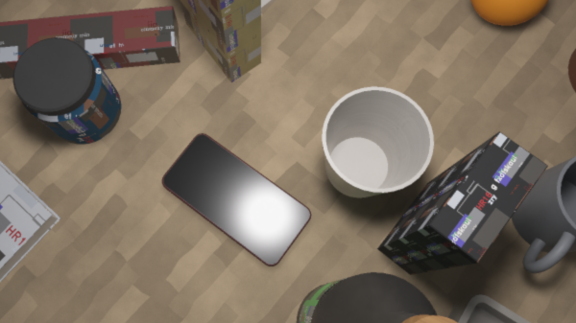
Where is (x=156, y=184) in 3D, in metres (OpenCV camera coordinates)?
(-0.133, 0.023, 0.537)

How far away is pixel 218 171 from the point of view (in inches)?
21.08

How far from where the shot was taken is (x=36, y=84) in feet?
1.493

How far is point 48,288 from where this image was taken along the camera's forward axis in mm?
507

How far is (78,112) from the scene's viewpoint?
46.9 centimetres

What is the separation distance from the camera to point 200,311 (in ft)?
1.672

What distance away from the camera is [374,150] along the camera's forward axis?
0.552 meters

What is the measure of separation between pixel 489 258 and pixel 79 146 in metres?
0.418

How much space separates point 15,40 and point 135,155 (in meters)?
0.168

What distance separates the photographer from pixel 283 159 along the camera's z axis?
1.805 feet

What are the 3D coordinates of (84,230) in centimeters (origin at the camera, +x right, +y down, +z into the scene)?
(-20.0, 6.8, 52.3)

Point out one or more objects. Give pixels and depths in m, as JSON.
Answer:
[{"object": "phone", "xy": [236, 199], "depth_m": 0.529}, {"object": "box", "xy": [464, 208], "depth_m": 0.372}]

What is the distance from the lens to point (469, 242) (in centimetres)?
36.6
